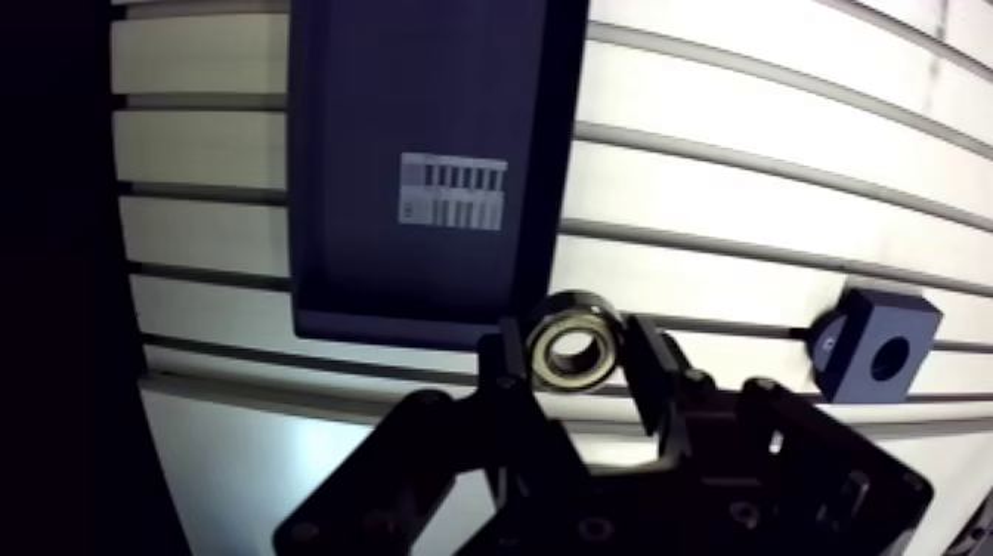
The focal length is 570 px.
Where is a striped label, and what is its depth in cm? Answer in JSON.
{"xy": [449, 184], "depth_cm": 27.0}
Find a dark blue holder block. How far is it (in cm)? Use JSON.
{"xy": [871, 340], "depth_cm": 29.1}
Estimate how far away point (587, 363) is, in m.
0.180
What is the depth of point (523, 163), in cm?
26.5
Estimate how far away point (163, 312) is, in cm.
31.0
